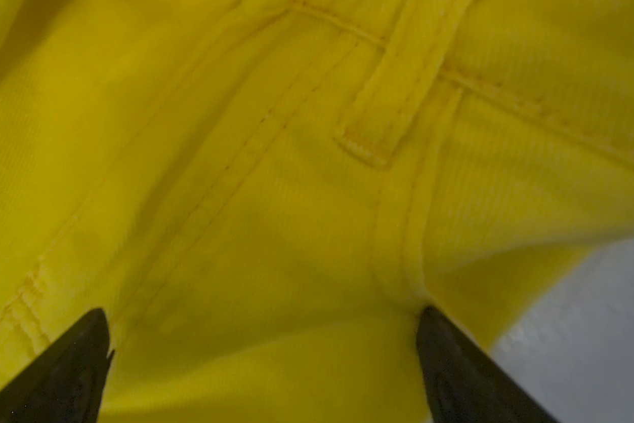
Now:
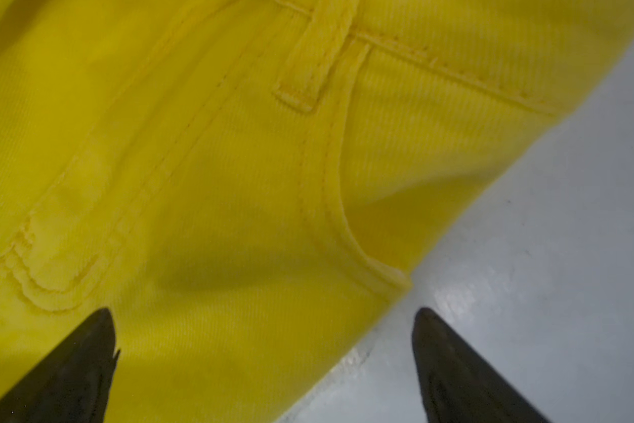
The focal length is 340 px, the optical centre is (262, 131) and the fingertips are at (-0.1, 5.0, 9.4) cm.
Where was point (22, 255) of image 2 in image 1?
[31, 305]
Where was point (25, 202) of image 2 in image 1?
[34, 244]
